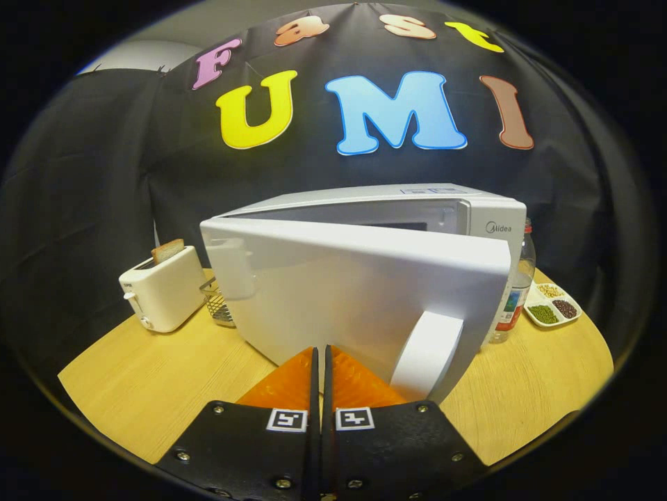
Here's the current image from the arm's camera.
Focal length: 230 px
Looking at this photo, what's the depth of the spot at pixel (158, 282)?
About 36 cm.
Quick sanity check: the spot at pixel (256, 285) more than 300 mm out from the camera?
No.
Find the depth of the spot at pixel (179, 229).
About 77 cm.
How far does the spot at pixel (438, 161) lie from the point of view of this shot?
About 50 cm.
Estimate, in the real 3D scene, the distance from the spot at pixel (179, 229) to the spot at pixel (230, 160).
About 39 cm.
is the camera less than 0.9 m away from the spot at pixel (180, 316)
Yes.
